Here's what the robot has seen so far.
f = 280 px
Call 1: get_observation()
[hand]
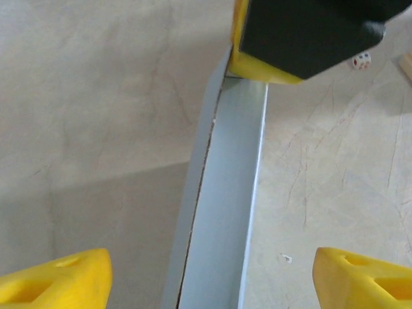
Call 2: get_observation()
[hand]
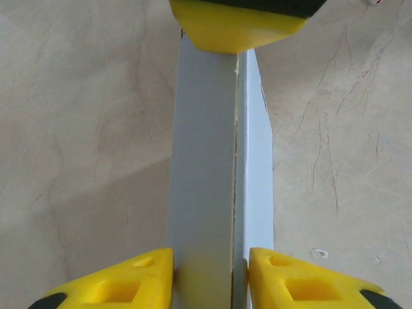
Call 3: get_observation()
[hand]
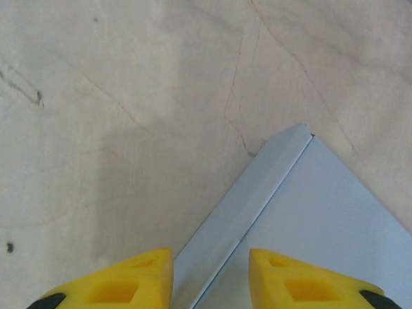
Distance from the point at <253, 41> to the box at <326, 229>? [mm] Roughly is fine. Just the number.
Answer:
98
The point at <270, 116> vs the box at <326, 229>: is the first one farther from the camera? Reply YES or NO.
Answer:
YES.
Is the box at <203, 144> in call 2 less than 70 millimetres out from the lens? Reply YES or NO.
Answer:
NO.
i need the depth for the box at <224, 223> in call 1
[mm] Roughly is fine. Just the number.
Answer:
121
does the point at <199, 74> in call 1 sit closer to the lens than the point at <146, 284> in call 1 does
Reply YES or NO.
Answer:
NO.
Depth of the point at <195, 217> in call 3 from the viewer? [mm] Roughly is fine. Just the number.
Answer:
123
